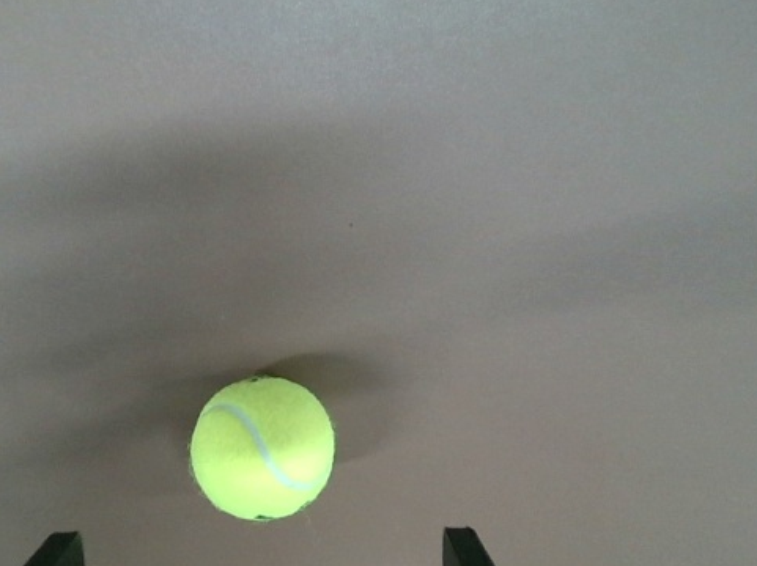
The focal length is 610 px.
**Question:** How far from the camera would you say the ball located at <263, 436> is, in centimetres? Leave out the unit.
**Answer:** 26.7

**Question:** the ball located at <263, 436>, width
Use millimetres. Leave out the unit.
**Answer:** 66

